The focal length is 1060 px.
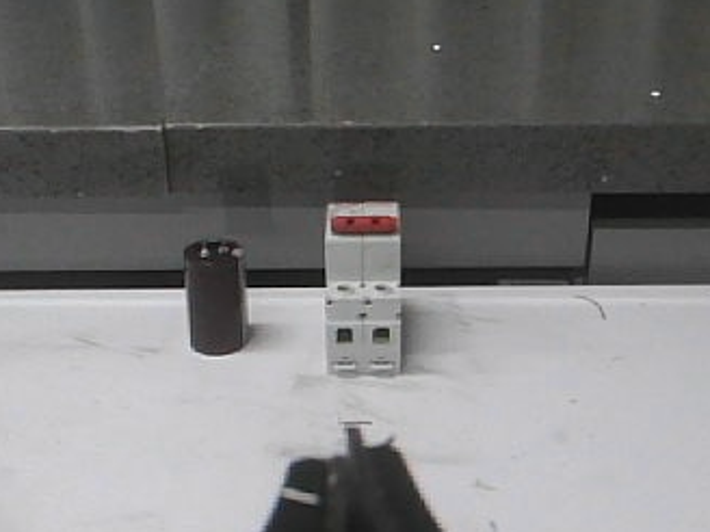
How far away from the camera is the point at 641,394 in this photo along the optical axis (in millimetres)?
491

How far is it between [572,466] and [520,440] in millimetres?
26

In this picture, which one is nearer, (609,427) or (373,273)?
(609,427)

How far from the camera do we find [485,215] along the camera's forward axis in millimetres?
583

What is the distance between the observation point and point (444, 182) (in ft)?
1.85

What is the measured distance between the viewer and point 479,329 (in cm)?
54.7

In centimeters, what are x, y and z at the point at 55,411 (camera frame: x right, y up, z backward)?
(-13.6, -6.6, -48.4)

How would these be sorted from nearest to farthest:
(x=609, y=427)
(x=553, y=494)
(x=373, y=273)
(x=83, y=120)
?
(x=553, y=494)
(x=609, y=427)
(x=373, y=273)
(x=83, y=120)

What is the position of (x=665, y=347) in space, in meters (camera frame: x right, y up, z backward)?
(0.153, -0.040, -0.532)

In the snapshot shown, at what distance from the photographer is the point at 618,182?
0.56 metres

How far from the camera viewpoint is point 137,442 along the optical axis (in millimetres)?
462

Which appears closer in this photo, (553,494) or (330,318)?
(553,494)

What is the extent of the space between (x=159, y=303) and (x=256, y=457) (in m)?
0.15

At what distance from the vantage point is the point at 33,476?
0.44 metres

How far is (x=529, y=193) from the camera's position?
1.873 feet

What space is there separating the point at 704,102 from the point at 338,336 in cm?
24.3

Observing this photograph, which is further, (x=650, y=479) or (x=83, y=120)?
(x=83, y=120)

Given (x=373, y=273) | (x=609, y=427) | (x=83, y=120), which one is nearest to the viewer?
(x=609, y=427)

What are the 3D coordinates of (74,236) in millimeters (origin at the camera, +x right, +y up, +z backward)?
(-157, 16, -593)

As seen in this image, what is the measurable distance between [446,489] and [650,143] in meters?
0.23

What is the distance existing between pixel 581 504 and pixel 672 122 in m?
0.22

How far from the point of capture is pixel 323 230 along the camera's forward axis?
0.59 meters

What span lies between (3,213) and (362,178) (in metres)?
0.20
